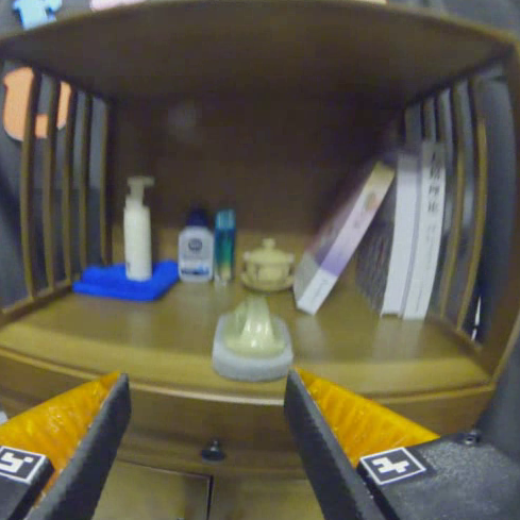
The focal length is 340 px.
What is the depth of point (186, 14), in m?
0.251
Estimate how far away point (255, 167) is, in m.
0.576
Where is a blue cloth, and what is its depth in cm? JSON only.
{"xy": [126, 283], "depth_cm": 49.3}
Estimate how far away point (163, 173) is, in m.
0.605
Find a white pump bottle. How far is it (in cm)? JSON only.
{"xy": [137, 229], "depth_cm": 54.6}
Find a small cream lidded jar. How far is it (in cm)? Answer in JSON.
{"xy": [268, 266], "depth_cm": 52.0}
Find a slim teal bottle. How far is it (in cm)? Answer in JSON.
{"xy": [224, 245], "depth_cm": 57.7}
